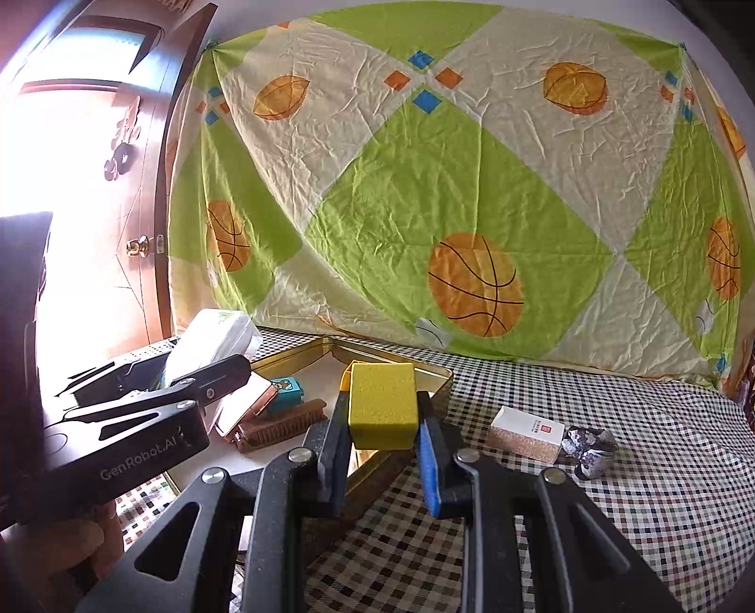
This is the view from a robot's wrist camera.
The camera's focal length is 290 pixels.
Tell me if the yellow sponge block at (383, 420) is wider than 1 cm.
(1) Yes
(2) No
1
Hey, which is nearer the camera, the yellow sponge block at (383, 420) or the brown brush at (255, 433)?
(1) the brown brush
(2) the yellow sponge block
2
